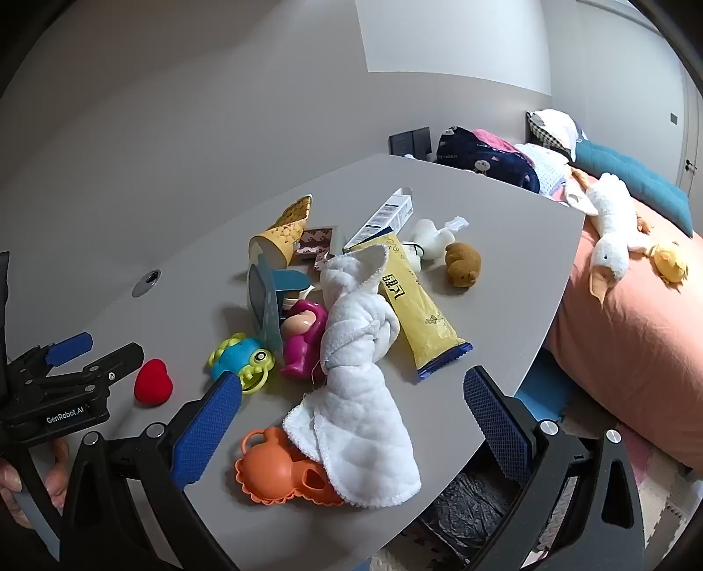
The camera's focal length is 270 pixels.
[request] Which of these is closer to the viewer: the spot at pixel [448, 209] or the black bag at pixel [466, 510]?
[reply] the spot at pixel [448, 209]
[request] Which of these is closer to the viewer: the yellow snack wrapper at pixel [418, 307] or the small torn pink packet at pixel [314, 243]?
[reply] the yellow snack wrapper
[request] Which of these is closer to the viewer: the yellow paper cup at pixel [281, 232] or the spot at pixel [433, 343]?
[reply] the spot at pixel [433, 343]
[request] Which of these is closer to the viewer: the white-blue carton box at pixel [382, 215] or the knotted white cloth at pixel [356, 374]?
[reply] the knotted white cloth
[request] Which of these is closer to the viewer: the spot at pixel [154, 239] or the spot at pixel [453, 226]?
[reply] the spot at pixel [453, 226]
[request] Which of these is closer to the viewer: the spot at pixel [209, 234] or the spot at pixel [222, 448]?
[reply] the spot at pixel [222, 448]
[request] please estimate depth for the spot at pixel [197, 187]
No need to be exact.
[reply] 38 cm
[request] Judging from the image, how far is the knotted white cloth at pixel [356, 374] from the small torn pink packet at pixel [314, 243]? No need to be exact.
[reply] 19 cm
